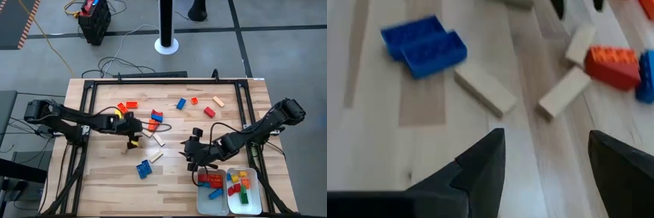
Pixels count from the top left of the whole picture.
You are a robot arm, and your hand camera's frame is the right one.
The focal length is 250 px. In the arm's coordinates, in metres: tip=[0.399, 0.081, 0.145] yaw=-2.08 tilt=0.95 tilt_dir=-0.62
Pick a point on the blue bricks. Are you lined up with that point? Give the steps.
Blue bricks: at (426, 44)
Where the gripper would land if lowered vertically: (512, 200)
Error right in the picture ≈ -0.106 m
Error up in the picture ≈ 0.154 m
Picture right, in the arm's axes = (cos(yaw), sin(yaw)) = (cos(-2.08), sin(-2.08)) = (-0.487, -0.873)
Picture up, in the arm's axes = (-sin(yaw), cos(yaw)) = (0.873, -0.487)
Move = error right × picture right + error up × picture up = -0.106 × (-0.487, -0.873) + 0.154 × (0.873, -0.487) = (0.186, 0.018) m
Target = tip + move = (0.399, 0.081) + (0.186, 0.018) = (0.585, 0.099) m
Length of the move = √(0.186² + 0.018²) = 0.187 m
Lined up (within 0.02 m)? 0.187 ≥ 0.02, so no
